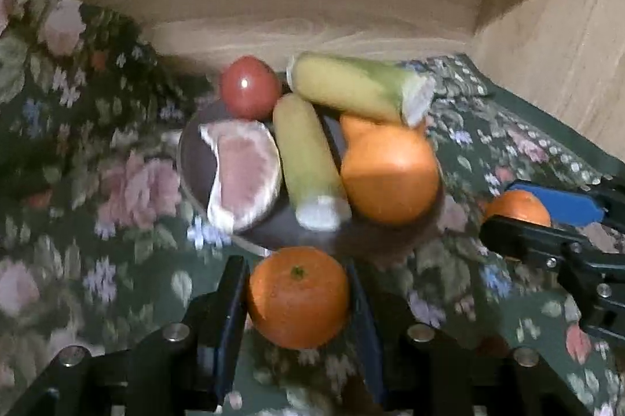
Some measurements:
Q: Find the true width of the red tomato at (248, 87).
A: 4.7cm.
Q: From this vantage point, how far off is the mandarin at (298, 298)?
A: 9.7cm.
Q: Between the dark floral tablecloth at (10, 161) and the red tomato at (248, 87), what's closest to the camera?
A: The dark floral tablecloth.
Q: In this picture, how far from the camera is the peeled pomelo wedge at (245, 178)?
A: 20.8cm.
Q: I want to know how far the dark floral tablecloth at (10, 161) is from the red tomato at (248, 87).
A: 18.4cm.
